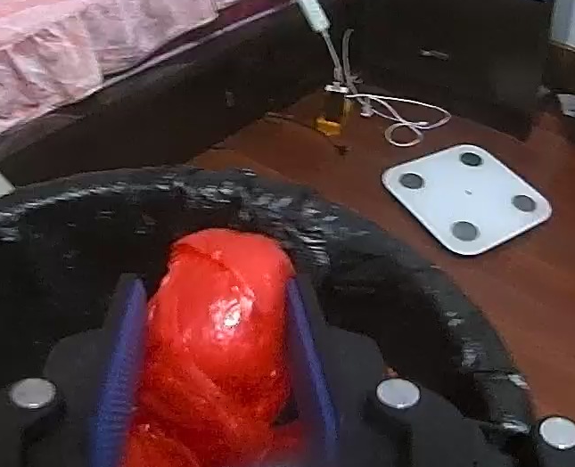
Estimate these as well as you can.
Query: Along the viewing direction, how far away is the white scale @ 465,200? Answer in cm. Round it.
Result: Roughly 108 centimetres
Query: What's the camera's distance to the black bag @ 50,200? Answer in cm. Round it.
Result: Roughly 28 centimetres
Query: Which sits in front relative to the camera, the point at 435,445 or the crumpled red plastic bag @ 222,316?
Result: The point at 435,445
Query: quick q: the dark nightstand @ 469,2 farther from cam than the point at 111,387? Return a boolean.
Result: True
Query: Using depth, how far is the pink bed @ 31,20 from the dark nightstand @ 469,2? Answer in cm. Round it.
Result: Roughly 95 centimetres
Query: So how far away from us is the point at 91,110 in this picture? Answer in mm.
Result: Roughly 922 millimetres
